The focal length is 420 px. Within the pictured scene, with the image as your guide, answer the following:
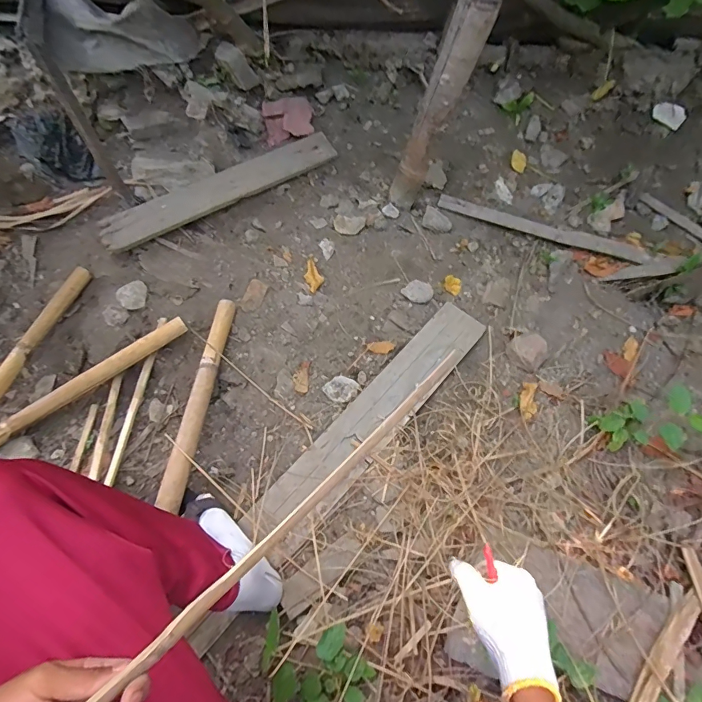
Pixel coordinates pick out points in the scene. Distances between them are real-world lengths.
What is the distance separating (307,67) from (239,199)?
16.74 inches

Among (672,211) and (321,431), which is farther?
(672,211)

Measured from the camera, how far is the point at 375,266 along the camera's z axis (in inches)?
39.55

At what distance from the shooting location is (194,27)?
1.051m

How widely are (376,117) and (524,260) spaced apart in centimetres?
54.7

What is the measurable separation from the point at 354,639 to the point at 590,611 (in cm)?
38.2

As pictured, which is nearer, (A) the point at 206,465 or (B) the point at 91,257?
(A) the point at 206,465

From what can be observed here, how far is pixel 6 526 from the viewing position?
1.366 ft

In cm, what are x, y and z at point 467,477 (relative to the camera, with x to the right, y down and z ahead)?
(21.2, 23.2, 78.2)

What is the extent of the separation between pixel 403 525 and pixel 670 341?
0.732 m

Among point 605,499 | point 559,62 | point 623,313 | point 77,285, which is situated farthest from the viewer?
point 559,62

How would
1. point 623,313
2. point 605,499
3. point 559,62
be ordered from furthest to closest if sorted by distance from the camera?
point 559,62
point 623,313
point 605,499

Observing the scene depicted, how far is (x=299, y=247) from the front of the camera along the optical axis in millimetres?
1005

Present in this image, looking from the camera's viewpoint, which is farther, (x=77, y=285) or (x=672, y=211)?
(x=672, y=211)

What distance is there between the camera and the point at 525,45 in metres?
1.158

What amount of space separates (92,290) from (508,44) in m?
1.227

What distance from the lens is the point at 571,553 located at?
28.78 inches

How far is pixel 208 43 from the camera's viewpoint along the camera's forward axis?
107.8 centimetres

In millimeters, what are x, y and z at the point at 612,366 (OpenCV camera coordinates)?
(561, 33, 929)

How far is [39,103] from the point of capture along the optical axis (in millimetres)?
1035

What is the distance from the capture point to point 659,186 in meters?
1.072

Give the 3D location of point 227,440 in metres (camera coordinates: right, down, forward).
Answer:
(-0.248, 0.180, 0.838)

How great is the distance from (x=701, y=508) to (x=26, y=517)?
1034mm
